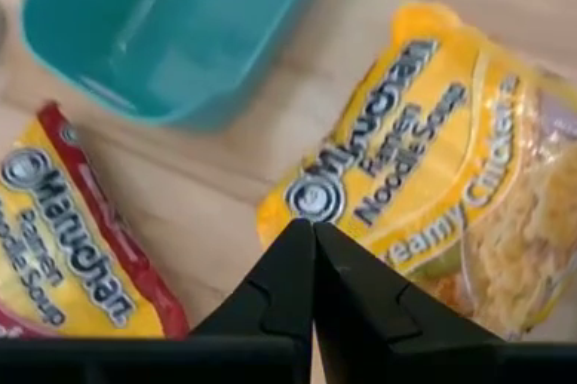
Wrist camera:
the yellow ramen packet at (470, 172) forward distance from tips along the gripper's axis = 2.5 inches
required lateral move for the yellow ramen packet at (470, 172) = Right
